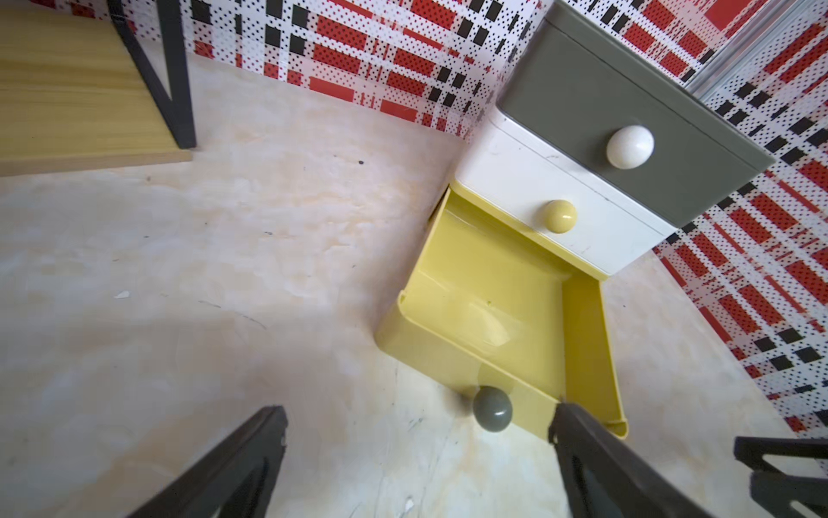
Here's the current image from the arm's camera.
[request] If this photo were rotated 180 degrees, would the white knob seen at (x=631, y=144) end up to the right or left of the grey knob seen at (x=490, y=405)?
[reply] left
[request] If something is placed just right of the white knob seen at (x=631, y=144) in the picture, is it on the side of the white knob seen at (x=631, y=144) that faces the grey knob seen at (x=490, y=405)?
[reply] no
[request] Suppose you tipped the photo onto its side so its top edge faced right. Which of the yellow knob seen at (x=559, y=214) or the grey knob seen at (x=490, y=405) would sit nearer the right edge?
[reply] the yellow knob
